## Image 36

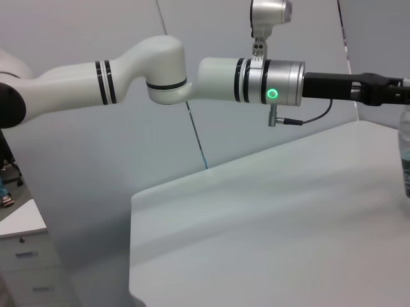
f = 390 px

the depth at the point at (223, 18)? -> About 86.9 centimetres from the camera.
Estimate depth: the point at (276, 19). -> It's roughly 49.6 centimetres from the lens.
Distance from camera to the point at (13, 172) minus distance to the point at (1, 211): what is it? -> 64.4 centimetres.
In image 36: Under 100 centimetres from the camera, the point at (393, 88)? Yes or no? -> yes
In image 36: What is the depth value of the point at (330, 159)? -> That's 79.9 centimetres.
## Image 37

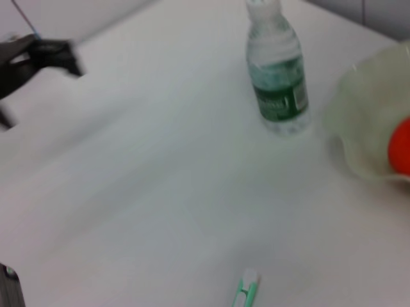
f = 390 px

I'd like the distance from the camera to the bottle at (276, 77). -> It's 40.0 centimetres away.
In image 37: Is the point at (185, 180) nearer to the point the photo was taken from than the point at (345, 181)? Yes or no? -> no
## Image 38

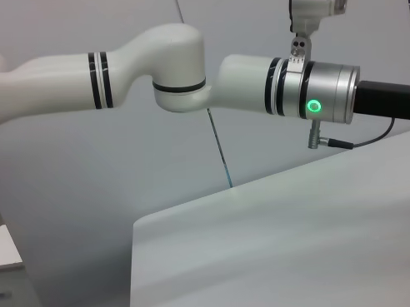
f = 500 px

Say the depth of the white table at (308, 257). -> It's 61.5 centimetres away.
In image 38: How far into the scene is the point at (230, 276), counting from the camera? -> The depth is 62.6 centimetres.
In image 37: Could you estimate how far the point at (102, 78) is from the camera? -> 65.3 centimetres.
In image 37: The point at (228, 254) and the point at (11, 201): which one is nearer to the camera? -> The point at (228, 254) is in front.
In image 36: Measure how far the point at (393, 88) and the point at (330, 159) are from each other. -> Roughly 33.9 centimetres.
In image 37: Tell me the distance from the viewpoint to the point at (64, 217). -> The camera is 49.3 centimetres from the point at (64, 217).
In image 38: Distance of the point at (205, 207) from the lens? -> Approximately 88.1 centimetres.
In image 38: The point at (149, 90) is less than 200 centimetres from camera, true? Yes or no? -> yes
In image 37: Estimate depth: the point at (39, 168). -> It's roughly 56.2 centimetres from the lens.
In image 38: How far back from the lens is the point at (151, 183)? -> It's 92.3 centimetres away.
